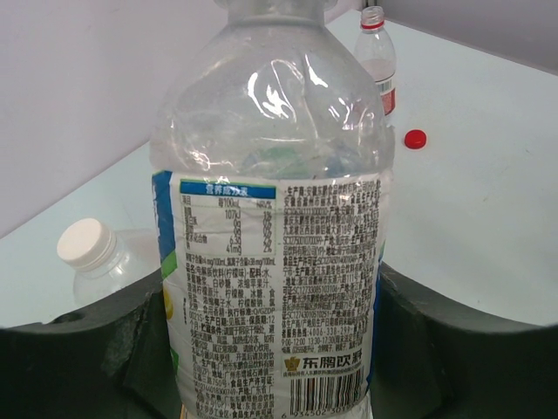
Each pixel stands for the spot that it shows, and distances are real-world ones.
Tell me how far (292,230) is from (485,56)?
71.6 centimetres

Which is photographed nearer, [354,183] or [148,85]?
[354,183]

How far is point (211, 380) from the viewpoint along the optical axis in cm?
8.6

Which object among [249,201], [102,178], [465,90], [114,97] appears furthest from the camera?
[102,178]

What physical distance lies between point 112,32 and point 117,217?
1.032 ft

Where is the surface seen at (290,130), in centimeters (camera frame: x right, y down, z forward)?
(0.2, -1.9, 7.9)

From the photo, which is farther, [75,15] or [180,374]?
[75,15]

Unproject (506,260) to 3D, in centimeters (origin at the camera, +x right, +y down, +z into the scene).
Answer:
(26.9, 5.8, 40.5)

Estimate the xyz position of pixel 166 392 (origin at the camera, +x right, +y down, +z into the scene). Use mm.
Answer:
(-33, 52, 97)

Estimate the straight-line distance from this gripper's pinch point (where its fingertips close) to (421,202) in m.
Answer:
0.384

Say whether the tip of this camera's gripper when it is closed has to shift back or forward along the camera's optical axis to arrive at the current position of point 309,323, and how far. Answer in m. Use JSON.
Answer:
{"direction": "back", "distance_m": 0.066}

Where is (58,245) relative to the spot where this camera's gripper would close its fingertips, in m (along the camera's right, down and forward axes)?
(-0.179, 0.009, 0.124)

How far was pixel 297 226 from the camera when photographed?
77mm

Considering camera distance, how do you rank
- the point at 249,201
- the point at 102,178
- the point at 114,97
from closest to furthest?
the point at 249,201 → the point at 114,97 → the point at 102,178

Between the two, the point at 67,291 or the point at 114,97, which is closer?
the point at 67,291

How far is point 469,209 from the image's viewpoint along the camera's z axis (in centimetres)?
45.3

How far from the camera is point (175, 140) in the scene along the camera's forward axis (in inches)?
3.14

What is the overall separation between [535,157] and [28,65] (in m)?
0.771

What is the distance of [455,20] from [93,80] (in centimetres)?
70.6

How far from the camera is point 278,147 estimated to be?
0.256ft

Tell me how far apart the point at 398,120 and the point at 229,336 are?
568 millimetres

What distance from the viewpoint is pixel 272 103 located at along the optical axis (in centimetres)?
8.0

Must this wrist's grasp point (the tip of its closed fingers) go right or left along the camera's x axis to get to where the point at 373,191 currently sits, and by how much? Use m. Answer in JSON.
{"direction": "right", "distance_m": 0.023}

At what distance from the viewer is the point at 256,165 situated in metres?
0.077

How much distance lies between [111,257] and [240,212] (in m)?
0.251

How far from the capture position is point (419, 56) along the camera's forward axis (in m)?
0.662

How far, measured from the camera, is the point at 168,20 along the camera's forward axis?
0.609m
